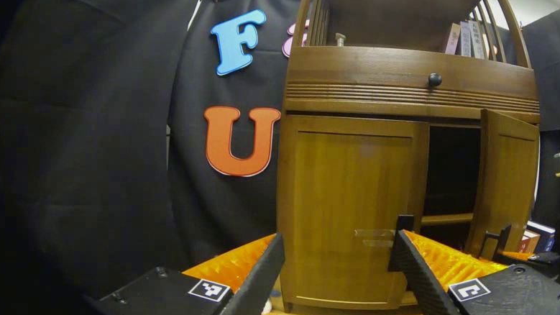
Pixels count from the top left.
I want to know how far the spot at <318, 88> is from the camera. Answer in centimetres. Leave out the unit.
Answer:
39.9
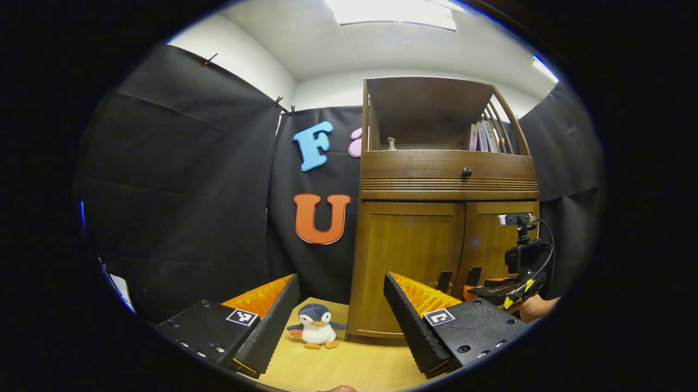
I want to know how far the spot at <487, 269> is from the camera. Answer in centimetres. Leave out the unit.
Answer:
32.7
